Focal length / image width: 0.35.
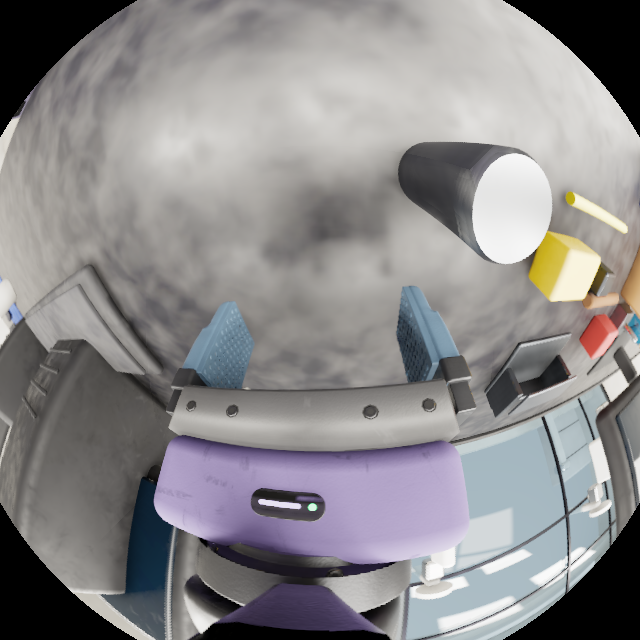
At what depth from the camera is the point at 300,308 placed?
7.08 inches

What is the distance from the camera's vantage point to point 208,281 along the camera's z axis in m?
0.163

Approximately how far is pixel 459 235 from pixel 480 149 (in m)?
0.033

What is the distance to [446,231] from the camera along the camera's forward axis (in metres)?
0.127

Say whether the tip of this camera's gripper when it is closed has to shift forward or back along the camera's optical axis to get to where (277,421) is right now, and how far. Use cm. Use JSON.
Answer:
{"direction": "back", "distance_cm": 7.1}

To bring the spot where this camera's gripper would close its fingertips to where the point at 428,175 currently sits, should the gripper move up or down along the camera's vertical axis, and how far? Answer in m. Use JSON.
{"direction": "up", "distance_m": 0.058}

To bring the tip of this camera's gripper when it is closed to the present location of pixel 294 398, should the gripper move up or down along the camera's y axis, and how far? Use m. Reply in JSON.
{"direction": "down", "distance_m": 0.025}

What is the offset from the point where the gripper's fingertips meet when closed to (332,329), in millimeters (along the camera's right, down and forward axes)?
(12, 9, 63)

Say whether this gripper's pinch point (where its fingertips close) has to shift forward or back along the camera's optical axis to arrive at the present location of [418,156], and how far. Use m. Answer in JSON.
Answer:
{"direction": "back", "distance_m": 0.053}

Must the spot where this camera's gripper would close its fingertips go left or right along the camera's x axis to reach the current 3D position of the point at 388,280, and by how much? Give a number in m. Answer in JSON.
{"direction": "right", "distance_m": 0.051}

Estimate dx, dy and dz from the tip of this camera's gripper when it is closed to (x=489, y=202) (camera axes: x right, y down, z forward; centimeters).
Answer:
(5.2, -3.4, -8.5)

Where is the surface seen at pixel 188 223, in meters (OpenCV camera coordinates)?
(-0.094, -0.069, 0.129)

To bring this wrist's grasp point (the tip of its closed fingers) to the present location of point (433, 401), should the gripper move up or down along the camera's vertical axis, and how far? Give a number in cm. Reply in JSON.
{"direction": "down", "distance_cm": 2.5}

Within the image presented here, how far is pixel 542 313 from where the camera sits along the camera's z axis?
0.167m

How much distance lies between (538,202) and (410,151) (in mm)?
75

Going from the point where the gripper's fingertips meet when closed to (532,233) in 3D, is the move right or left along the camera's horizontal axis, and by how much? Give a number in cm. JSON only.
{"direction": "right", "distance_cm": 7.7}

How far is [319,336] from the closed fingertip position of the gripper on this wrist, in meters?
0.072

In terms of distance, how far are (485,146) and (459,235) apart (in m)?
0.035

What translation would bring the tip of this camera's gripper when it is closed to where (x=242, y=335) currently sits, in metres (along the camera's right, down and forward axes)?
(-0.047, 0.011, 0.000)

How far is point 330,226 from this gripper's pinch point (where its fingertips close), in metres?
0.059
